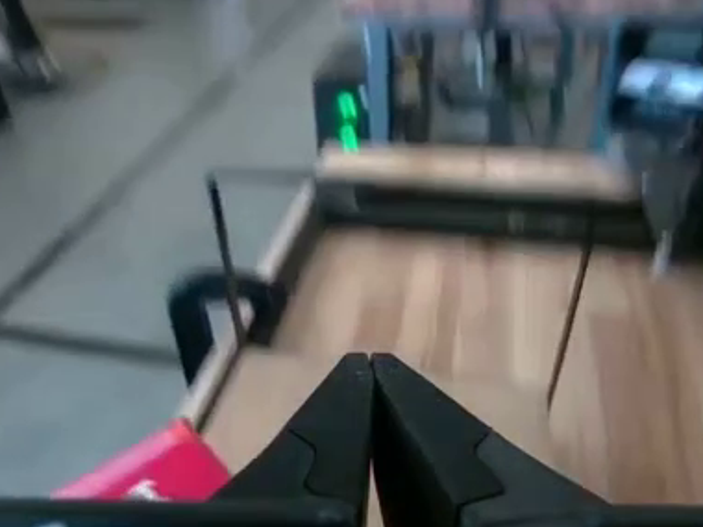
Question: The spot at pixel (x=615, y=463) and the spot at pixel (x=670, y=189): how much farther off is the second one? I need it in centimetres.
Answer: 21.0 centimetres.

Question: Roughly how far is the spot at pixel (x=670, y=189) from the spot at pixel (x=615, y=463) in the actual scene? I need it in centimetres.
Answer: 31.9 centimetres.

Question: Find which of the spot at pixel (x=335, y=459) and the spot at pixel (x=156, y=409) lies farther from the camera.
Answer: The spot at pixel (x=156, y=409).

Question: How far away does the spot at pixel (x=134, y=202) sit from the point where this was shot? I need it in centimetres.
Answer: 246.3 centimetres.

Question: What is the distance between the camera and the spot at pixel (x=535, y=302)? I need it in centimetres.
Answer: 50.7 centimetres.

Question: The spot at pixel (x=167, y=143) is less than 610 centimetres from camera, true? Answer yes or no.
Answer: Yes.

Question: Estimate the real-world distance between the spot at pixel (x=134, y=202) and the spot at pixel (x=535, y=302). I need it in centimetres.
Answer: 224.5 centimetres.

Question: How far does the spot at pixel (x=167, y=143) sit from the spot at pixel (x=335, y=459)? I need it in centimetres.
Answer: 308.6 centimetres.

